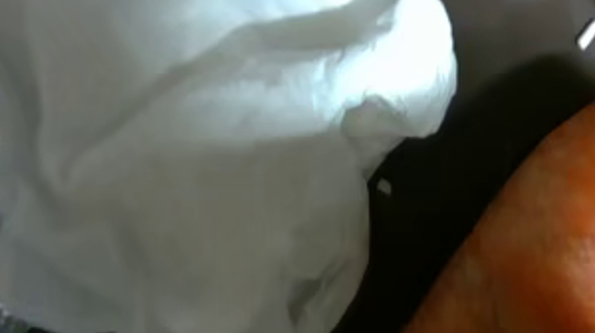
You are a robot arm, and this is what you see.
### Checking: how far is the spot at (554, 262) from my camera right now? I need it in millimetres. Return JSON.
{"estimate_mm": 88}

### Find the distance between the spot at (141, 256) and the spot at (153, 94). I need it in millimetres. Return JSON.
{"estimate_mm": 24}

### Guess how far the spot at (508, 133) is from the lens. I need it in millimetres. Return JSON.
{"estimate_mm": 114}

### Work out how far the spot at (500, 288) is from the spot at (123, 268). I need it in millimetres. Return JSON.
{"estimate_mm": 55}

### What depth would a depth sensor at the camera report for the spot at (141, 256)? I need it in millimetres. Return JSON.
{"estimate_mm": 98}

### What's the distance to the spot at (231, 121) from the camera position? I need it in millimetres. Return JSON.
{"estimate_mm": 94}

